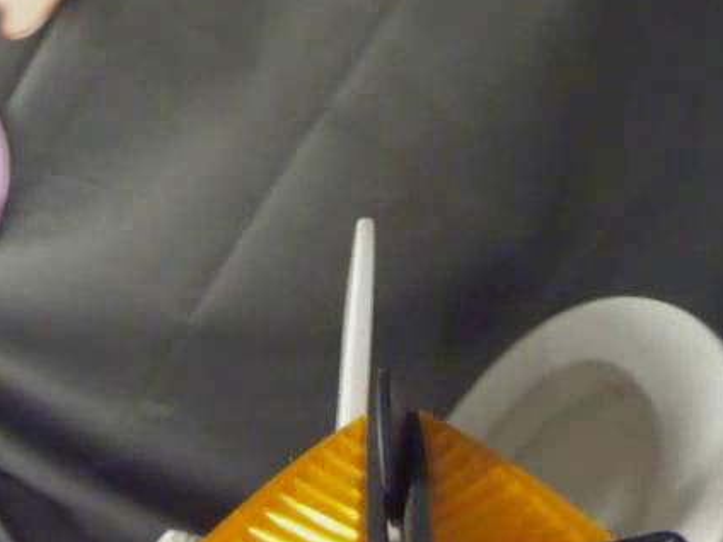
Operator: Say the depth of the black cloth wall at (379, 60). No need to be exact.
Robot: 0.56 meters
Operator: Say the depth of the spot at (237, 72). No need to be exact.
Robot: 0.57 meters
Operator: Say the depth of the spot at (260, 253). No need to be exact.
Robot: 0.64 meters
Operator: Say the depth of the spot at (55, 382). No need to be exact.
Robot: 0.71 meters
Operator: Say the depth of the spot at (534, 176). No need to be exact.
Robot: 0.59 meters
Operator: Say the depth of the spot at (613, 282). No need to be exact.
Robot: 0.62 meters
Operator: Depth of the spot at (29, 520) from the viewer? No need to be exact.
Robot: 0.57 meters
